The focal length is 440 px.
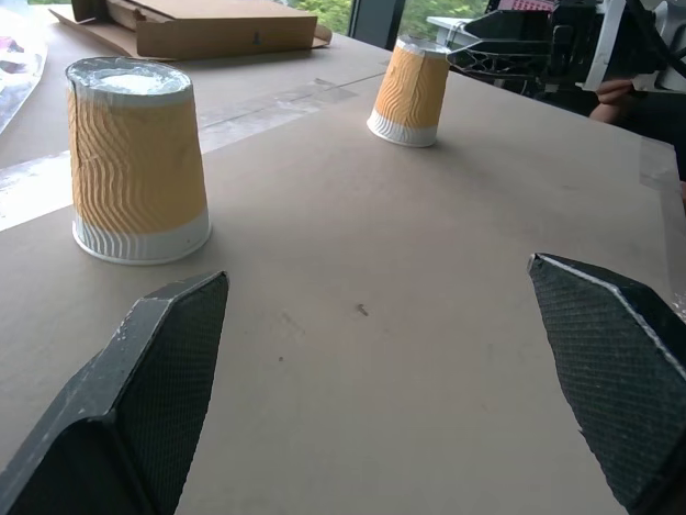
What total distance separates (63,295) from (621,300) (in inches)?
8.21

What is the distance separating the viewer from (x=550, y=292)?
0.093m

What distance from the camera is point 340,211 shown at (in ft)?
0.965

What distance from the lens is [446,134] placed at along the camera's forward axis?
0.452 meters

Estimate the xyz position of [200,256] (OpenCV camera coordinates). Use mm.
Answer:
(-76, -1, 232)

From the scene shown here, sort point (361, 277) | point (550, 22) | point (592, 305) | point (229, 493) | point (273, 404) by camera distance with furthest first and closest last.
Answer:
point (550, 22) > point (361, 277) > point (273, 404) > point (229, 493) > point (592, 305)

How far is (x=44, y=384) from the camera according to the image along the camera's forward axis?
0.156 m

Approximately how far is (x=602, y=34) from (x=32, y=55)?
46.1 cm

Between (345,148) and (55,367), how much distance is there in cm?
27.8

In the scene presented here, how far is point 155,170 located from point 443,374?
0.163m

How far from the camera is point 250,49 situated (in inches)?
21.41

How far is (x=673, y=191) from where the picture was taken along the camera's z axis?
0.446 metres

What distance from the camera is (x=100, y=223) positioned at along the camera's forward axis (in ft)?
0.689

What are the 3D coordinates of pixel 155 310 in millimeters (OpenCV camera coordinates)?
(-31, 9, 72)

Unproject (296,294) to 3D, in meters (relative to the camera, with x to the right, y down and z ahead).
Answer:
(-0.023, 0.019, 0.221)

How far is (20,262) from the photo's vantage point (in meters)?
0.202

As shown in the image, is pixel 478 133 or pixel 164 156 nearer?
pixel 164 156

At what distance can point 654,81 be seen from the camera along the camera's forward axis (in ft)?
0.989

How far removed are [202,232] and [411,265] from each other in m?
0.121

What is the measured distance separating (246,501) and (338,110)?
0.390m

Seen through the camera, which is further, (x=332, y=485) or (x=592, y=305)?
(x=332, y=485)

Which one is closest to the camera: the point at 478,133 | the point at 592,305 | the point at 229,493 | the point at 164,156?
the point at 592,305

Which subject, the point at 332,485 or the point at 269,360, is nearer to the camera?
the point at 332,485
